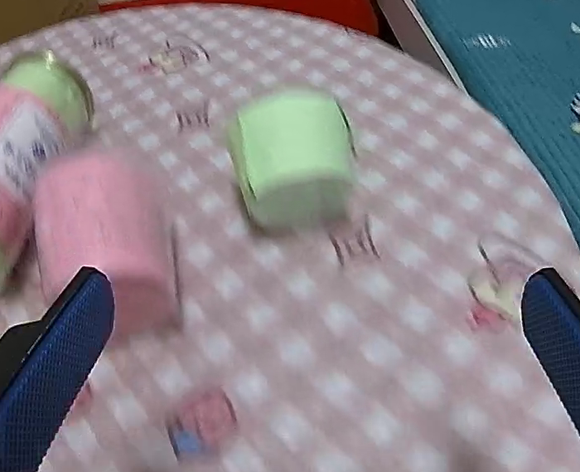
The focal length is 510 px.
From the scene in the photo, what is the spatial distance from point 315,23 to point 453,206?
220 mm

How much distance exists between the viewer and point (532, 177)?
0.267 metres

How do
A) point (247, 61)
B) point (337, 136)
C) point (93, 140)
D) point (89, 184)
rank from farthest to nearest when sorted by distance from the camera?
point (247, 61) > point (93, 140) > point (337, 136) > point (89, 184)

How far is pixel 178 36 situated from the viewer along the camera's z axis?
402 millimetres

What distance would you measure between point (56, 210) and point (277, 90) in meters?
0.187

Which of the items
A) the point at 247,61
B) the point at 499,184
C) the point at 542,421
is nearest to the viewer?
the point at 542,421

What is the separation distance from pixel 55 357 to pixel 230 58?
32.1 centimetres

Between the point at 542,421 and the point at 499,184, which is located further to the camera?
the point at 499,184

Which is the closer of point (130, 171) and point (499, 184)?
point (130, 171)

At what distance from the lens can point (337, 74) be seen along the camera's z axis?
34.7cm

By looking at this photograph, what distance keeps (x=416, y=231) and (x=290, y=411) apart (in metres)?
0.109

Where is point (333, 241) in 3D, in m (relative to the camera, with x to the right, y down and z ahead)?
(0.021, 0.003, 0.252)

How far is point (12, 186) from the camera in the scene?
0.736 feet

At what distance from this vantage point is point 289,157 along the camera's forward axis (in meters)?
0.222

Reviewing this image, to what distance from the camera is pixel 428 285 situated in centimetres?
23.0

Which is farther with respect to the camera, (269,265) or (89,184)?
(269,265)

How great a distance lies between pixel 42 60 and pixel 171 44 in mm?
142

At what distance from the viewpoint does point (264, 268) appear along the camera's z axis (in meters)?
0.245

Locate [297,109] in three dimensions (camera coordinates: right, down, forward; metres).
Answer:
(0.003, -0.057, 0.230)

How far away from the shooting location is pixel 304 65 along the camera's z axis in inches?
13.98

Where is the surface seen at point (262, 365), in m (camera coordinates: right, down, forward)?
(-0.012, 0.055, 0.212)

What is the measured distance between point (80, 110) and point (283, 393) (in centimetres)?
20.0

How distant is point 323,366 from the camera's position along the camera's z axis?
0.210m
